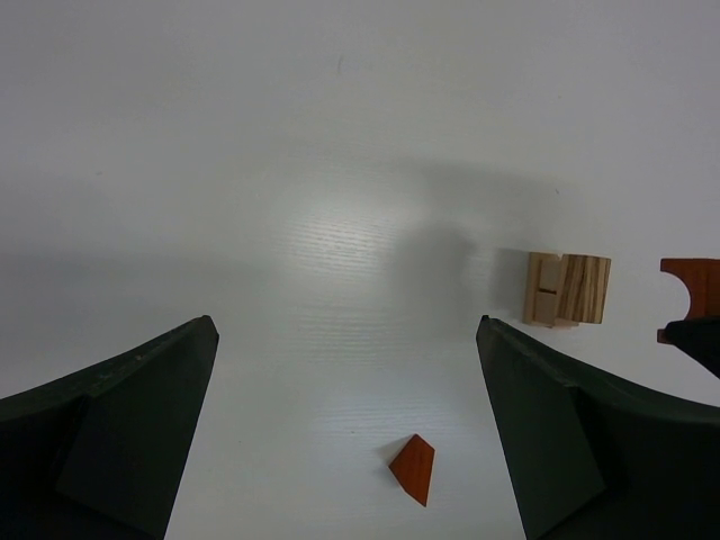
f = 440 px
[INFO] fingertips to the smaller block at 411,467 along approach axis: 4.0 cm
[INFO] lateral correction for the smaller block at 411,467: right
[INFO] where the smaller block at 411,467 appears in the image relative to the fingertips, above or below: below
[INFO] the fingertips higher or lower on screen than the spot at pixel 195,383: higher
